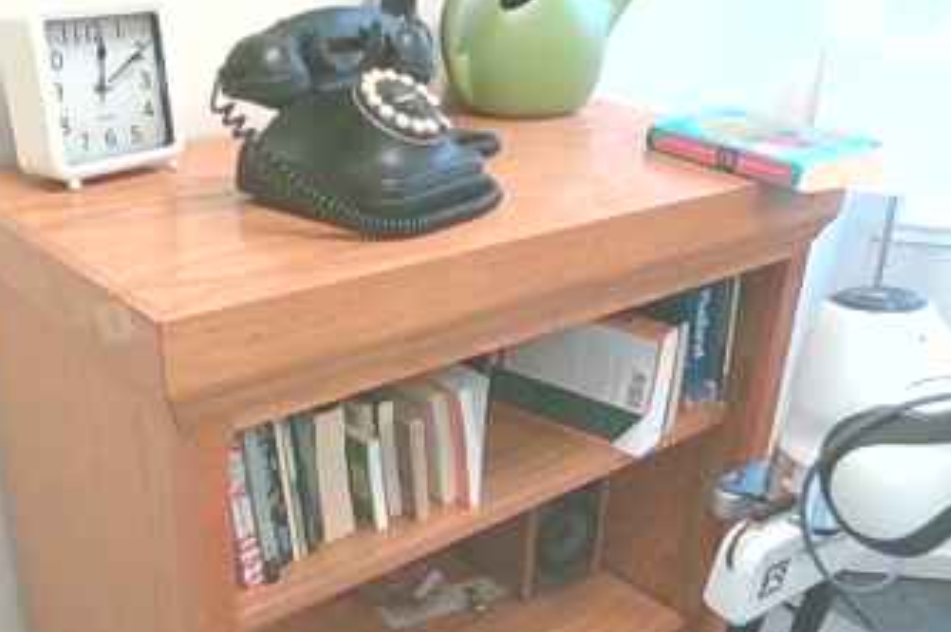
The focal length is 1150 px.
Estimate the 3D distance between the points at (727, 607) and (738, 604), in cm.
1.0
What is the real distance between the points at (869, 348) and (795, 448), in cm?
9.8
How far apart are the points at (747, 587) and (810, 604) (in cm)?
15.9
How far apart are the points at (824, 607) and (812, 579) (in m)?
0.07
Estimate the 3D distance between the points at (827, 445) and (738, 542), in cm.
12.2
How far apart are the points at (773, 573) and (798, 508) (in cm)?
5.4
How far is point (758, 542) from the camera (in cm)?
85.1
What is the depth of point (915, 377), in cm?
79.5
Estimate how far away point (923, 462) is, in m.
0.70
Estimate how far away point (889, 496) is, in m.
0.71
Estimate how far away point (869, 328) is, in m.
0.79
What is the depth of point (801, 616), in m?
1.00
